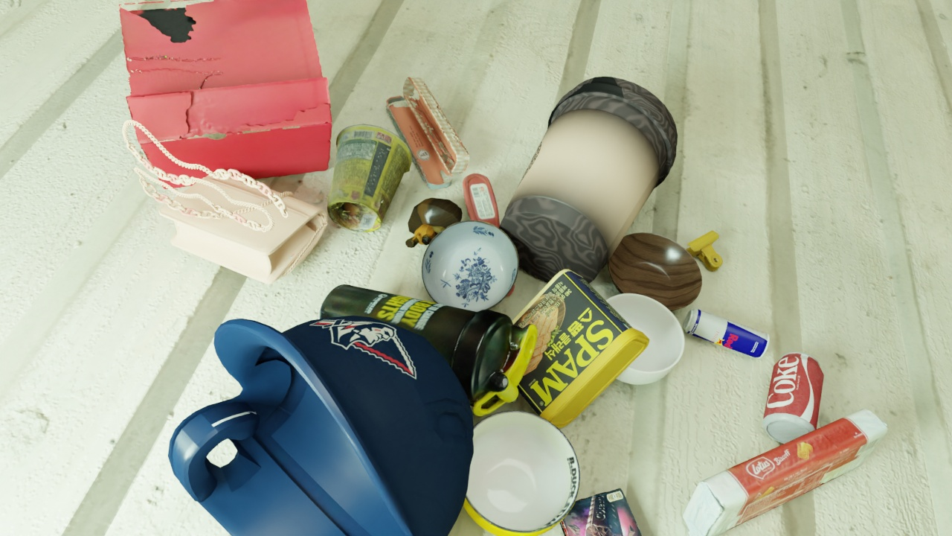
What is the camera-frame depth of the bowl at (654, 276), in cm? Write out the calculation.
Edges: (610, 256), (701, 288)
Real span parallel to the image plane: about 12.0 cm
Span in pixels = sqrt((701 - 610)^2 + (288 - 256)^2) = 96 px
Focal length: about 680 px
Depth = focal length * real span / span in pixels = 680 * 12.0 / 96 = 85.0 cm
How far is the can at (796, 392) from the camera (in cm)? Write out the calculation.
Edges: (799, 353), (787, 442)
Real span parallel to the image plane: about 10.1 cm
Span in pixels = sqrt((799 - 787)^2 + (442 - 353)^2) = 90 px
Depth = focal length * real span / span in pixels = 680 * 10.1 / 90 = 76.3 cm
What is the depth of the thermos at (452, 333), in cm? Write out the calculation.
Edges: (325, 297), (521, 378)
Real span parallel to the image plane: about 21.6 cm
Span in pixels = sqrt((521 - 325)^2 + (378 - 297)^2) = 212 px
Depth = focal length * real span / span in pixels = 680 * 21.6 / 212 = 69.3 cm
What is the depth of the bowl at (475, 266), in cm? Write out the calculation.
Edges: (421, 266), (518, 266)
Real span parallel to the image plane: about 11.5 cm
Span in pixels = 518 - 421 = 97 px
Depth = focal length * real span / span in pixels = 680 * 11.5 / 97 = 80.6 cm
